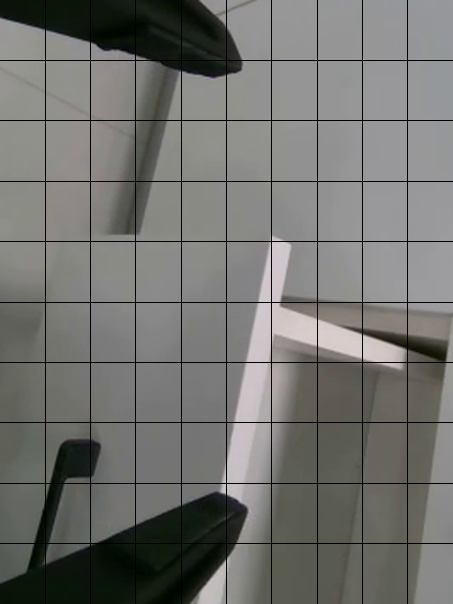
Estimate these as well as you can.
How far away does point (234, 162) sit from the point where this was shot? It's 653 millimetres away.
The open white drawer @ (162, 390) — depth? It's about 290 millimetres away.
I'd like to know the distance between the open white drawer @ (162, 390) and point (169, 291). It comes to 52 millimetres.
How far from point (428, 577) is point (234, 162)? It comes to 450 millimetres.
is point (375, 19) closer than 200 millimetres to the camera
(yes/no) no
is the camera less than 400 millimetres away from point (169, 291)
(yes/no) yes
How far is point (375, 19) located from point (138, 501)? The distance is about 515 millimetres.
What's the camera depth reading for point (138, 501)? Its depth is about 286 millimetres.
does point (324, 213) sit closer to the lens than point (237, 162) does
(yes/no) yes
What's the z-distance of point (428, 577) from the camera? I'd say 426 millimetres.
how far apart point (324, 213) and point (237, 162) Looks like 151 millimetres.
